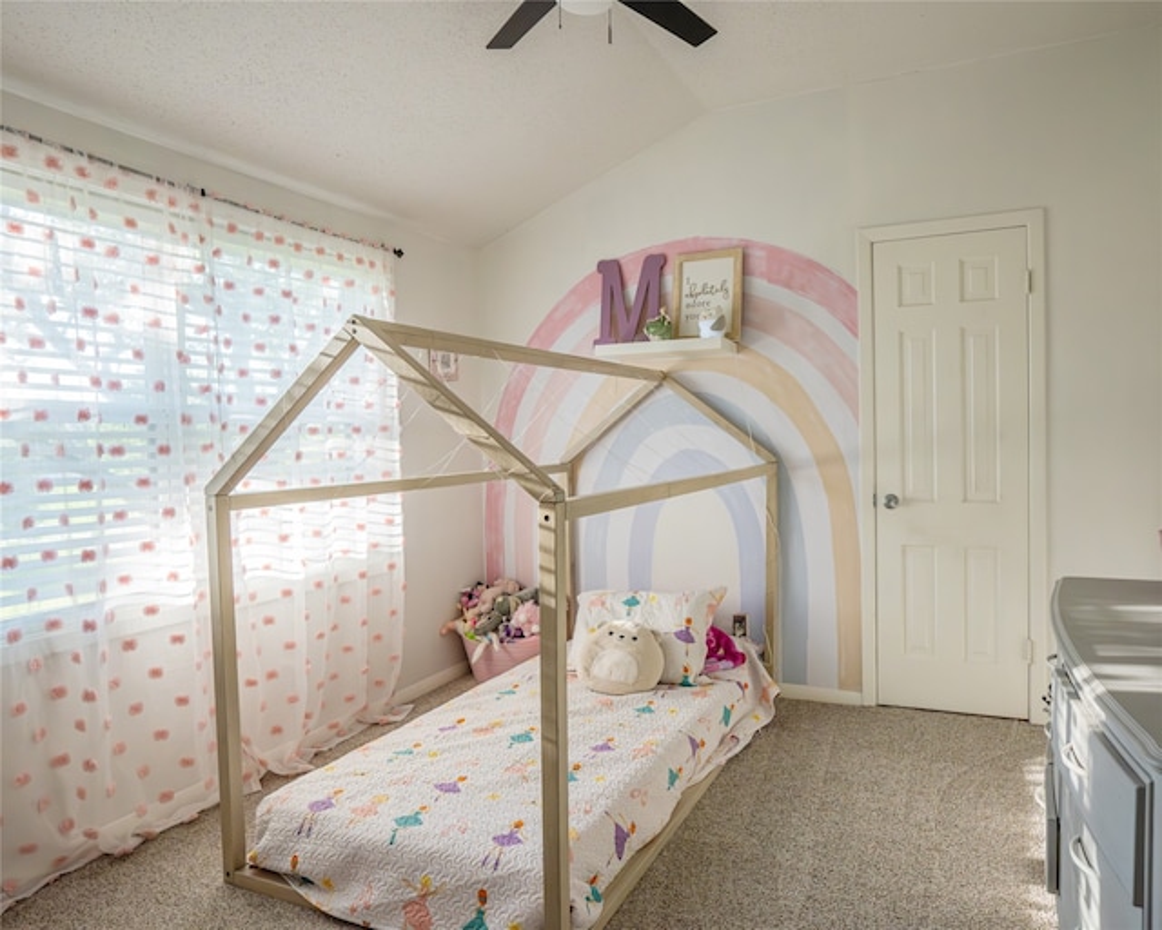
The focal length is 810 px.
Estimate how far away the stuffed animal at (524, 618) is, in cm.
391.4
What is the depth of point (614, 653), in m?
3.07
